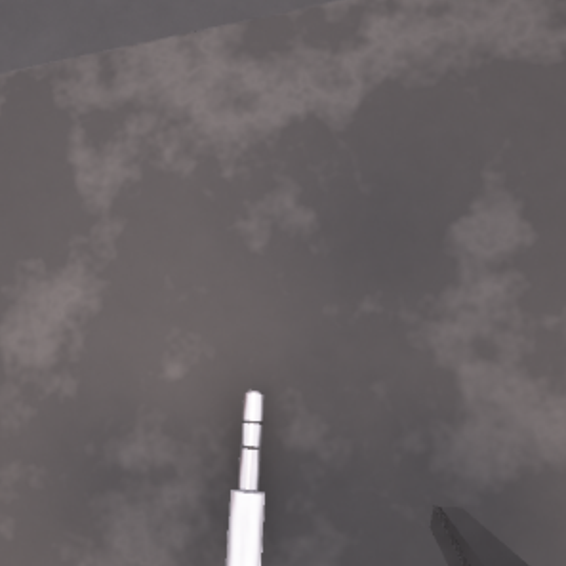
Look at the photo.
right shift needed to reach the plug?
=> Yes
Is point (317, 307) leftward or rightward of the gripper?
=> It's right for point (317, 307).
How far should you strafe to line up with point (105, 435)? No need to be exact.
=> 2 centimetres left, approximately.
